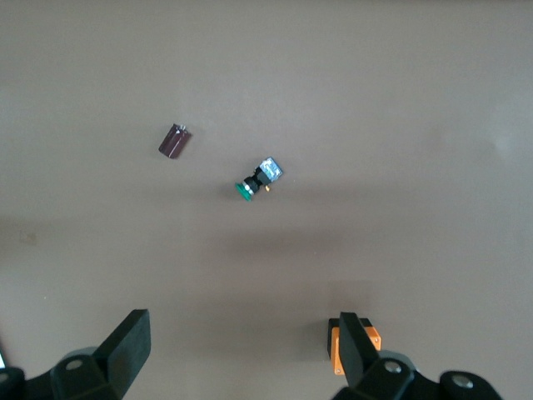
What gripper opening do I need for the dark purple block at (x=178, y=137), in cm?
3.1 cm

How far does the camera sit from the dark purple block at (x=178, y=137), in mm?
519 mm

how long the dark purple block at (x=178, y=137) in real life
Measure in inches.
2.2 in

